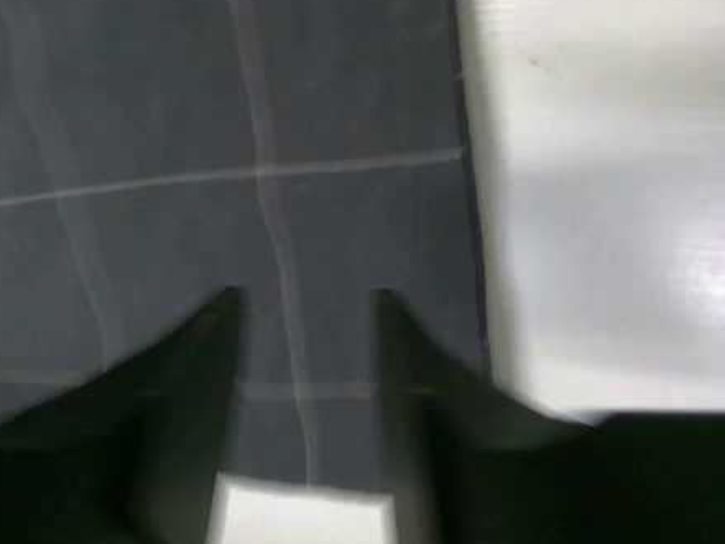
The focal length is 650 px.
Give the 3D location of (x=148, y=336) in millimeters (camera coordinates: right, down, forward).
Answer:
(-93, 28, 279)

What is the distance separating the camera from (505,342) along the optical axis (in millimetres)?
230

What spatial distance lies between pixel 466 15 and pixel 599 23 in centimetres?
3.7

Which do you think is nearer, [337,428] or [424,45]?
[424,45]

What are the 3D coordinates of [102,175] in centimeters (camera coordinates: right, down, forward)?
(-10.3, -3.8, 24.9)

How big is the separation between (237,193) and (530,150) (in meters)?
0.103

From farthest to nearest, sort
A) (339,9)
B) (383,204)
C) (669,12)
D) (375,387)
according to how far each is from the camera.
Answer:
(375,387) > (383,204) > (339,9) > (669,12)

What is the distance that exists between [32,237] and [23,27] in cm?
9.1

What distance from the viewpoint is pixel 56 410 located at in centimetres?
8.0

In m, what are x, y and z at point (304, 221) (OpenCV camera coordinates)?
(-0.021, -0.018, 0.228)

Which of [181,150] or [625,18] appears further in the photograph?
[181,150]

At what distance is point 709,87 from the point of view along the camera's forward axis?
17.7 centimetres

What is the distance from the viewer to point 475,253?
0.695 feet

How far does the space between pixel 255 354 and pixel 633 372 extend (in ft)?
0.456

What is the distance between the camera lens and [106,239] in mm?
262

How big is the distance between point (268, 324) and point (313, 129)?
82 mm

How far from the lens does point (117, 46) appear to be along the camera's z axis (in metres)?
0.222

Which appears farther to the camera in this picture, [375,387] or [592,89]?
[375,387]

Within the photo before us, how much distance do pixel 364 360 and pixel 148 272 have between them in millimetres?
96

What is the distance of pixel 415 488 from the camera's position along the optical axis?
0.080 m

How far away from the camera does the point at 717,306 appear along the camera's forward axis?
202 mm

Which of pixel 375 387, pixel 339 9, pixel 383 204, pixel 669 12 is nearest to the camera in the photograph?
pixel 669 12

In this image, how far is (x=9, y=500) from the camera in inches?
1.92
